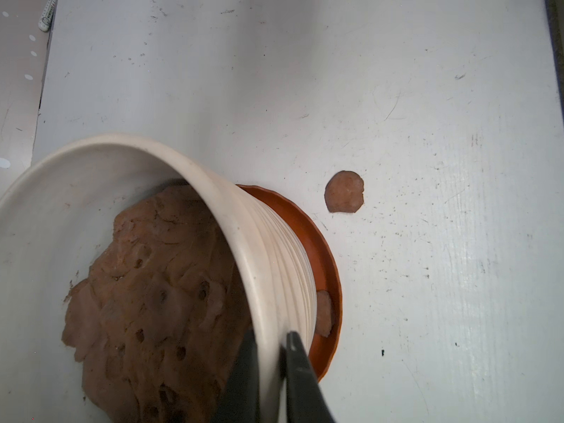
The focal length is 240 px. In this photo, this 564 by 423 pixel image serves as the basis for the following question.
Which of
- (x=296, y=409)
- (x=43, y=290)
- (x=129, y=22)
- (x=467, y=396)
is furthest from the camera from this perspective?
(x=129, y=22)

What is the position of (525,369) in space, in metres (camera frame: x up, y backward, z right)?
(-0.120, -0.203, 0.198)

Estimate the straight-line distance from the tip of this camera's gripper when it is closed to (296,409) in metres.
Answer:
0.036

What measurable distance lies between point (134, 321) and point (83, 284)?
0.055 metres

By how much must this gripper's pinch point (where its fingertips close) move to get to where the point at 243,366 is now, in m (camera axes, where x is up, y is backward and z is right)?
(0.004, 0.022, -0.009)

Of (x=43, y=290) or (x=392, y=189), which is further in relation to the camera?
(x=392, y=189)

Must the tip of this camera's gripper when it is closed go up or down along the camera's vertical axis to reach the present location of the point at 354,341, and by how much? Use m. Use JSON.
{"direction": "down", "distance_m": 0.069}

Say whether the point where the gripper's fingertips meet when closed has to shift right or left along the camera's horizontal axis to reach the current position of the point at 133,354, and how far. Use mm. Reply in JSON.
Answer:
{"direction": "left", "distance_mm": 103}

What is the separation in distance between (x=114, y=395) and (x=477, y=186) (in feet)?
1.115

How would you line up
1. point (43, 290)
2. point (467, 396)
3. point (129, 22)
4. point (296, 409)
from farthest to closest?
point (129, 22), point (467, 396), point (43, 290), point (296, 409)

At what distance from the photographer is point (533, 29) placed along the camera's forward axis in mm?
229

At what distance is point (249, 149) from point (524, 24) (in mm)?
294

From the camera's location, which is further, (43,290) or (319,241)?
(319,241)

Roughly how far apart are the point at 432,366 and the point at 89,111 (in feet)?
1.801

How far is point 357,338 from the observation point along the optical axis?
0.770 ft

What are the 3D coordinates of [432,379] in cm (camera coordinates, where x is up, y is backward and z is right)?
(-13.9, -21.7, 13.3)

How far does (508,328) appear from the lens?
0.683ft

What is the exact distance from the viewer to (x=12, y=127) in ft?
1.327

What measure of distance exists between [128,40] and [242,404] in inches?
19.40

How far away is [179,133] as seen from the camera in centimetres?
31.9

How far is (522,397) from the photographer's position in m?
0.201

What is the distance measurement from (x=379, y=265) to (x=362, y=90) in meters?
0.177

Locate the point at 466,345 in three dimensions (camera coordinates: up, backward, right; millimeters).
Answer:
(-109, -214, 160)

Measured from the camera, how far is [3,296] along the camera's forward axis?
14.5 centimetres

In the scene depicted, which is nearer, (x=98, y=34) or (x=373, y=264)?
(x=373, y=264)

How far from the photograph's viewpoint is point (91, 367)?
0.577ft

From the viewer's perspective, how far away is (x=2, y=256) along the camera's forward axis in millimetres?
139
